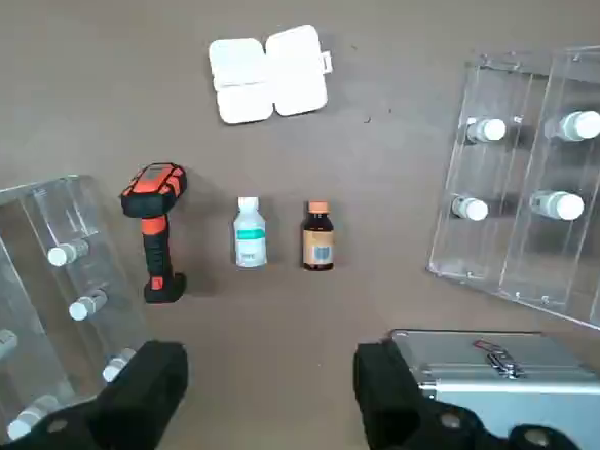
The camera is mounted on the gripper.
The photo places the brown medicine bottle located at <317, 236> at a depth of 22.1 inches.
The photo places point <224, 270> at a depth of 24.2 inches.
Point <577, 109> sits 22.1 inches from the camera.
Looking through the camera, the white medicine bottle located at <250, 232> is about 22.1 inches away.
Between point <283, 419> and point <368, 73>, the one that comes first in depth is point <368, 73>.
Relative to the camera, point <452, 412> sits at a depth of 3.8 inches.
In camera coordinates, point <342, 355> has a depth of 25.1 inches.
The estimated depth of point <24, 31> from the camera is 22.0 inches.
